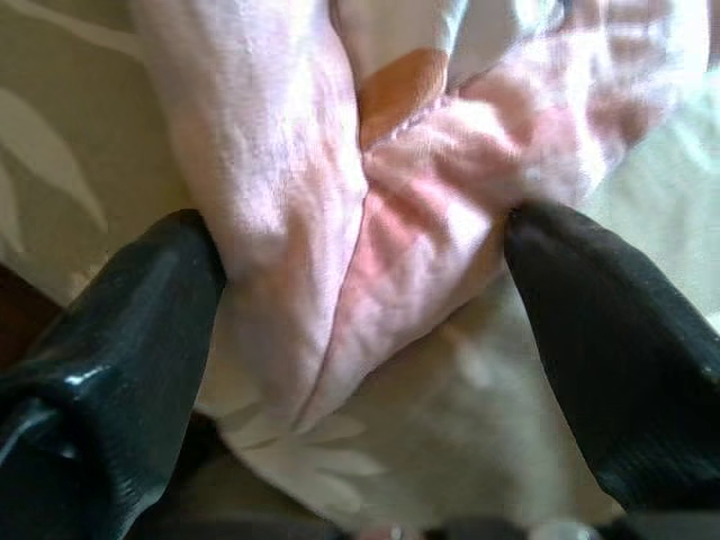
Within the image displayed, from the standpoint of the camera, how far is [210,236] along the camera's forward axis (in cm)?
8.3

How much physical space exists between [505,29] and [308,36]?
1.66 inches

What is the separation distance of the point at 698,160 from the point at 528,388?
3.15 inches

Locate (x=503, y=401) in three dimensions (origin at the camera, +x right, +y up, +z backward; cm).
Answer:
(3.6, -3.4, -11.3)

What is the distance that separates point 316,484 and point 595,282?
103 millimetres

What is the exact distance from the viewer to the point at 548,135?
0.099 m

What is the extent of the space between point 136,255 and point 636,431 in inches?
3.12

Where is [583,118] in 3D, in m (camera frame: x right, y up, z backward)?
(0.051, 0.033, -0.102)

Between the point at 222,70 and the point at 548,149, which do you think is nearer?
the point at 222,70

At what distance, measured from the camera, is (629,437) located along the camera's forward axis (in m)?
0.064

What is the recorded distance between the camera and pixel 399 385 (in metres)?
0.116

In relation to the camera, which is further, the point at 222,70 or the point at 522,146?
the point at 522,146

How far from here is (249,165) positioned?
0.076 metres

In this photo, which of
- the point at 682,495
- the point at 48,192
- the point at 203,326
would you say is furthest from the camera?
the point at 48,192

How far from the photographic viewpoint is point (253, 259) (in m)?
0.084

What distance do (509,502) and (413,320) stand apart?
63mm

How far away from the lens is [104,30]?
0.321 ft

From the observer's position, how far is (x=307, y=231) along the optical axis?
84 mm

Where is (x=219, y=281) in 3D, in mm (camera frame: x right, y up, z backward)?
(-28, -3, -92)

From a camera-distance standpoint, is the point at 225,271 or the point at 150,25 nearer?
the point at 150,25

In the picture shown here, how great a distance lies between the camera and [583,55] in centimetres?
10.0

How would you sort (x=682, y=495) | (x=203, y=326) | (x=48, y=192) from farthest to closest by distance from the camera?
(x=48, y=192) > (x=203, y=326) > (x=682, y=495)

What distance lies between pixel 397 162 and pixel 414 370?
5.3 centimetres
